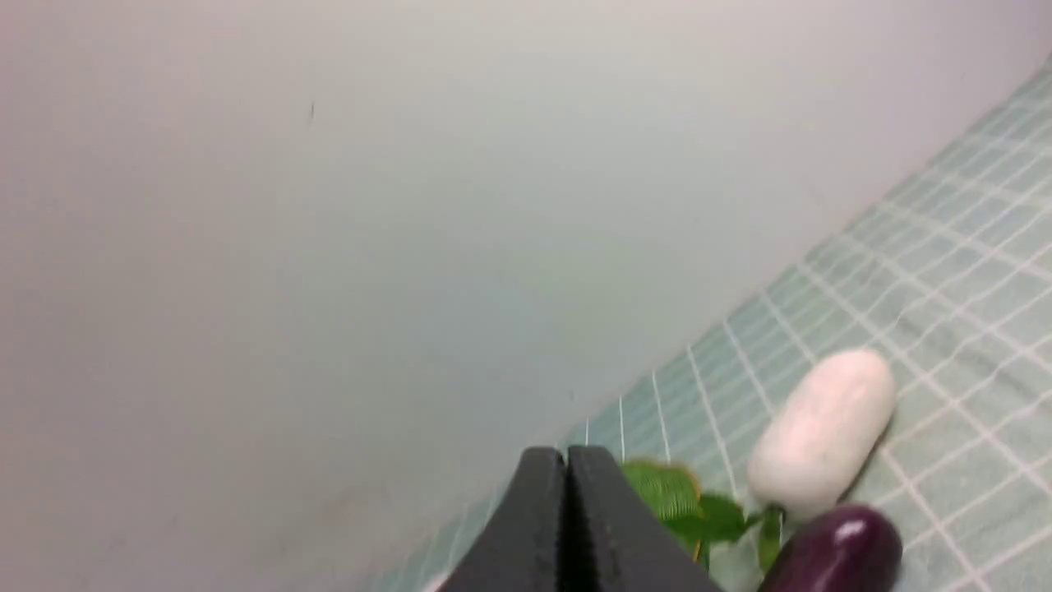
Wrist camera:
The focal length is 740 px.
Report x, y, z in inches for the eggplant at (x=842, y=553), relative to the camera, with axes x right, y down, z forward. (5.4, 4.4, 13.6)
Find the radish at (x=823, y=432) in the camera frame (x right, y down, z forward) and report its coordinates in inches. (6.2, 2.7, 16.4)
